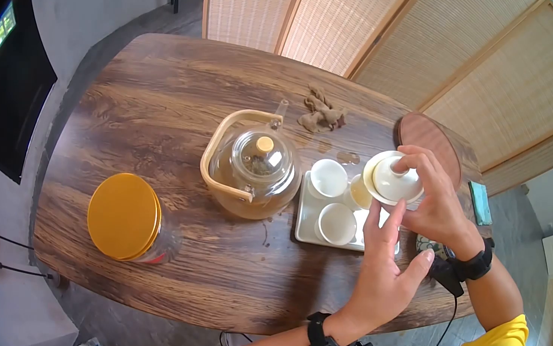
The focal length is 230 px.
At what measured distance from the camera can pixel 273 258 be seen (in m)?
0.35

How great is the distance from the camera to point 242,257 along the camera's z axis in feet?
1.11

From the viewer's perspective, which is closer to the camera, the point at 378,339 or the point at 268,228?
the point at 268,228

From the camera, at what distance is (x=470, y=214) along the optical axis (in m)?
0.48

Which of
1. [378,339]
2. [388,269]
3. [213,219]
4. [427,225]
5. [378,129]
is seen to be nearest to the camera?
[388,269]

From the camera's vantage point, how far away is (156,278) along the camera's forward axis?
29.4 cm

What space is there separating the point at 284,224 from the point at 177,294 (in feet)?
0.68

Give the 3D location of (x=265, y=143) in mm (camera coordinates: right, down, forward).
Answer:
(-13, -35, 275)

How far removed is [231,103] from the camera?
1.479ft

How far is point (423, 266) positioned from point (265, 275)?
0.23 m

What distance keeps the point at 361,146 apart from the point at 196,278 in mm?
417

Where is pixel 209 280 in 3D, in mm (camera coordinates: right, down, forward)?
(-106, 160, 314)

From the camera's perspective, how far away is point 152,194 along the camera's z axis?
200 mm

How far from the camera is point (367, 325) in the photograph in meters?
0.19

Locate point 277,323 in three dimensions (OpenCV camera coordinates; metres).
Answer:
(-0.005, 0.231, 0.305)

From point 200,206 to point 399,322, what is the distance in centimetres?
42.6

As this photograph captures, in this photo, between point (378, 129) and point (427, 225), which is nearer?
point (427, 225)

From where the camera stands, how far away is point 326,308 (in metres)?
0.33

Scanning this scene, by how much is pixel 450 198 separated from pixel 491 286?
6.03 inches

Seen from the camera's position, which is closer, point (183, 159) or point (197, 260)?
point (197, 260)

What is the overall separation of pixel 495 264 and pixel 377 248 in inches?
7.60

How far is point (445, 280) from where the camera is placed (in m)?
0.23

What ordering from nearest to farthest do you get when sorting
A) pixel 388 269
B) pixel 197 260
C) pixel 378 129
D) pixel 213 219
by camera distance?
pixel 388 269
pixel 197 260
pixel 213 219
pixel 378 129
